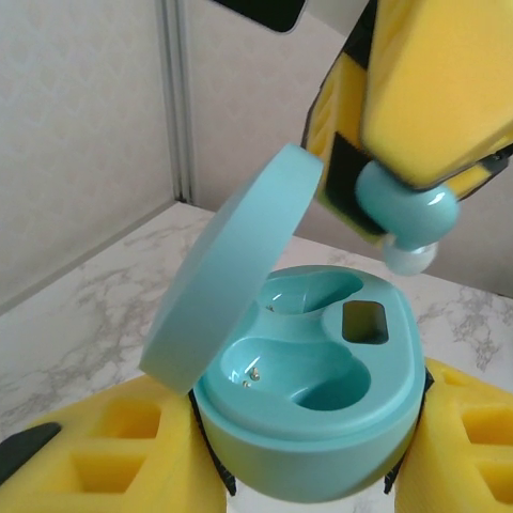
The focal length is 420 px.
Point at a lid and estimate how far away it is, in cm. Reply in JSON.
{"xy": [221, 275], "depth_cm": 5.9}
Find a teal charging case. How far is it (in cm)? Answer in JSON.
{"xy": [300, 362], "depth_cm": 8.2}
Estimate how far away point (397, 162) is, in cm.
7.3
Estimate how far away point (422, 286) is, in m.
0.683
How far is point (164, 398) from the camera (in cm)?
7.3
